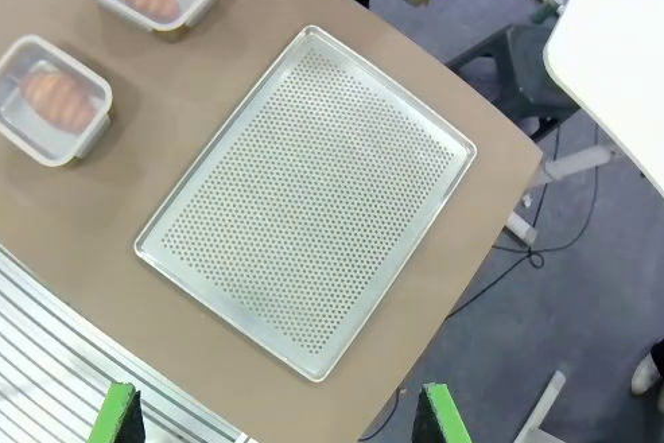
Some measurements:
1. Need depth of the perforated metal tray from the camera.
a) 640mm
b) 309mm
a)
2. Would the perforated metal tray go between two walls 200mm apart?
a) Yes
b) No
b)
